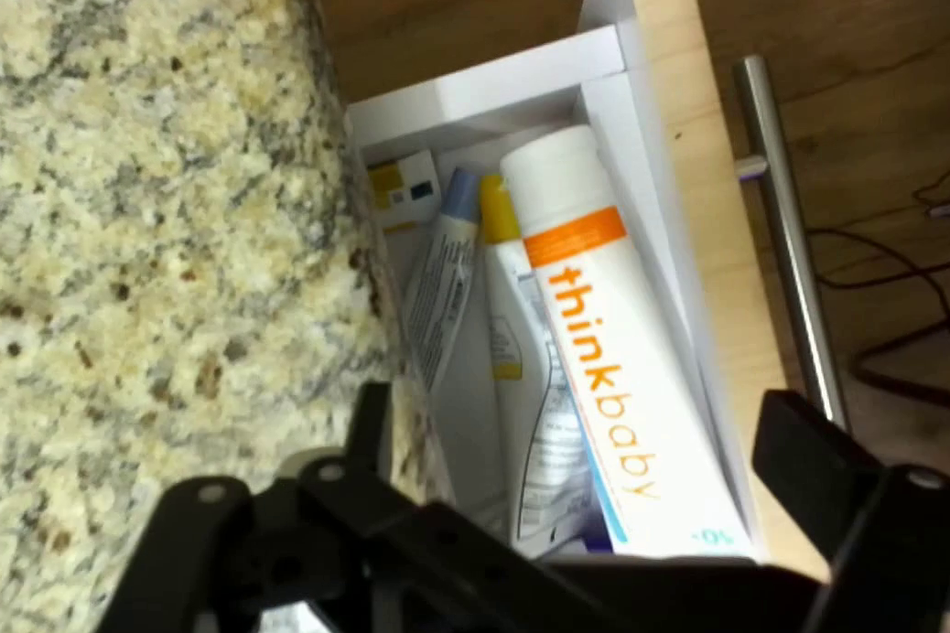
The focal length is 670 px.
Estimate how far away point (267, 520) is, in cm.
11.0
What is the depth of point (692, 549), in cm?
23.8
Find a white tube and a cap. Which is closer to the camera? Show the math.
White tube: pixel (701, 529), depth ≈ 23.7 cm
Cap: pixel (502, 230), depth ≈ 27.2 cm
Compare the depths: 23.7 < 27.2
Closer: white tube
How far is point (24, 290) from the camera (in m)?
0.19
